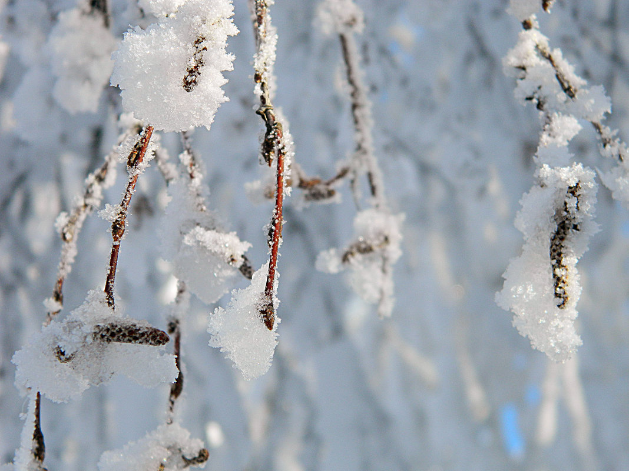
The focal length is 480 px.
The snow clump @ (89, 354): how long? A rough figure will do. 46 mm
How far would I have to move to get from the snow clump @ (89, 354) to the dried seed pod @ (130, 333) in a straight line? A rough figure will do. 17 mm
How big is the dried seed pod @ (130, 333) along its longest side? A rough figure will do. 21 mm
Width of the dried seed pod @ (130, 333) please. A rough figure will do. 6 mm
